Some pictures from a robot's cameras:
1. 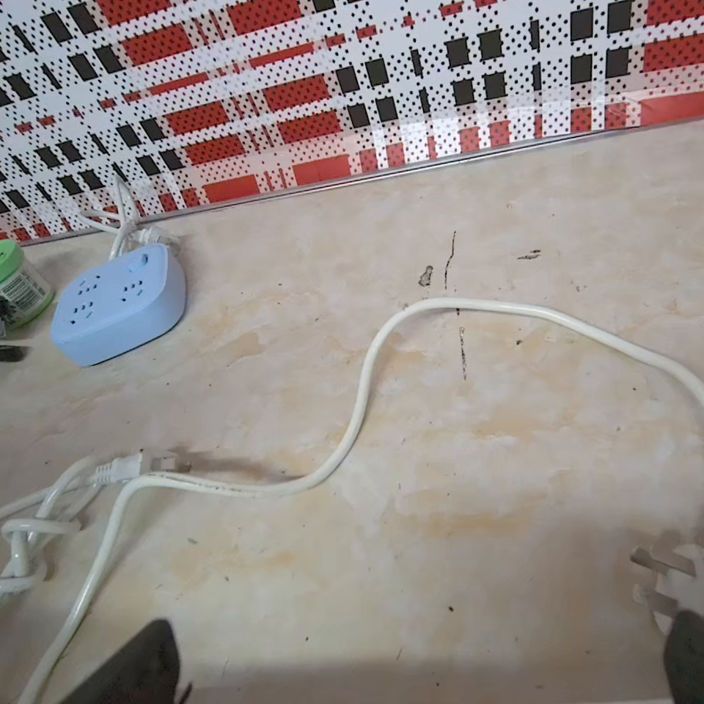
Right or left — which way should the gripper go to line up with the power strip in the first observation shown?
left

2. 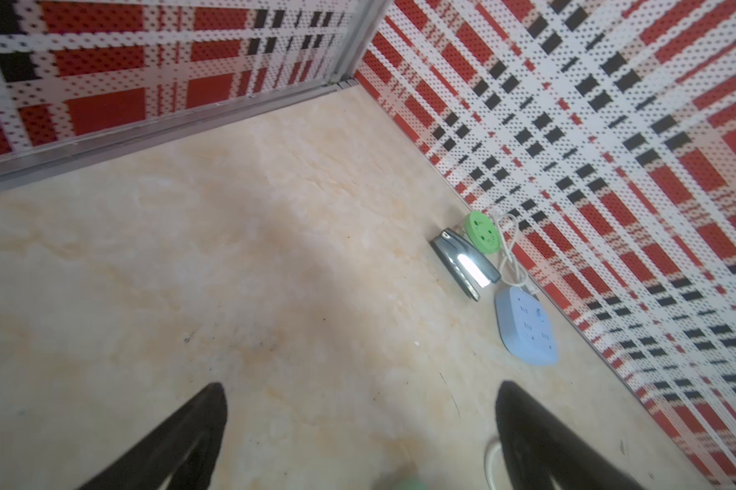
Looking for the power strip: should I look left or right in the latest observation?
right

